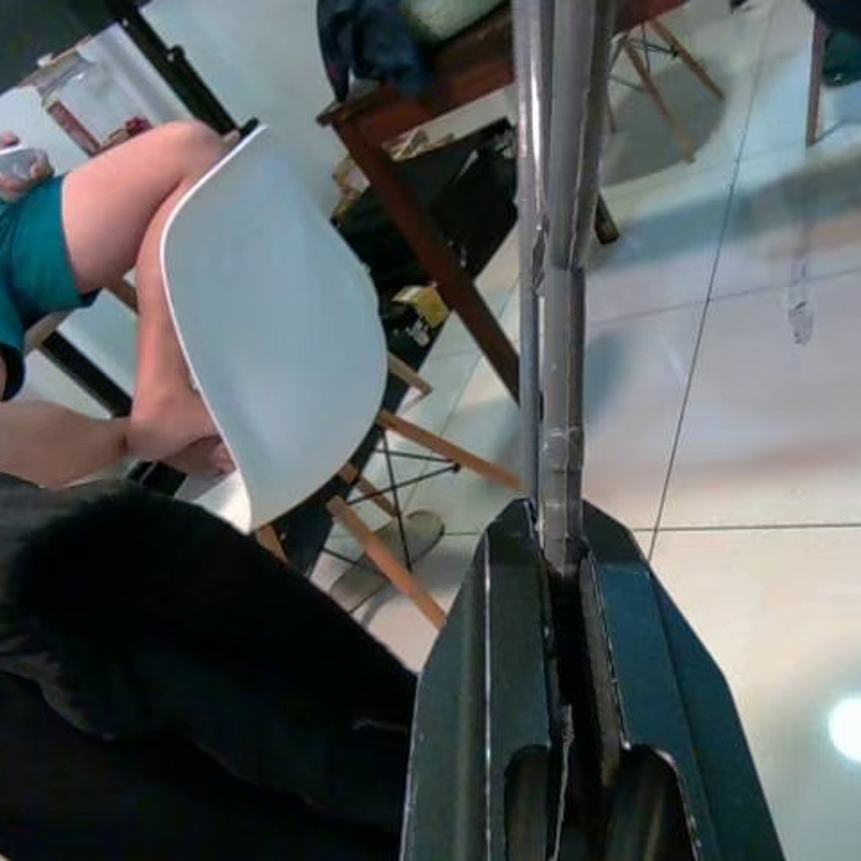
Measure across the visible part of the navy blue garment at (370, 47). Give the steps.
True size ≈ 13.2 cm
Endpoints: (321, 51), (416, 44)
Apparent size = √((416 − 321)² + (51 − 44)²) = 95 px
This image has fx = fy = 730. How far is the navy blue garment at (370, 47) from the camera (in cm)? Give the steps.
Distance from the camera = focal length × true size / apparent size = 730 × 13.2 / 95 = 101.4 cm
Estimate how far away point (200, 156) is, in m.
1.009
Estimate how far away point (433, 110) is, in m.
1.036
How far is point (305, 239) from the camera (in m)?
0.828
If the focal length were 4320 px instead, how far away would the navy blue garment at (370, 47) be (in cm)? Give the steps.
Distance from the camera = focal length × true size / apparent size = 4320 × 13.2 / 95 = 600.3 cm
